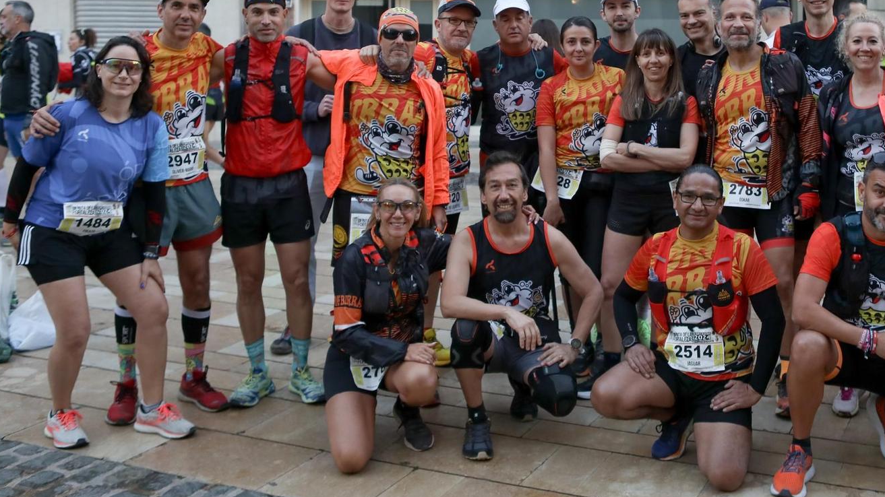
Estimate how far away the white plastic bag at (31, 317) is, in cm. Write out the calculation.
Endpoints: (35, 291), (35, 350)
True span ≈ 33.7 cm
Apparent span = 350 - 291 = 59 px
Focal length ≈ 1020 px
Depth = focal length * true span / apparent span = 1020 * 33.7 / 59 = 582.6 cm
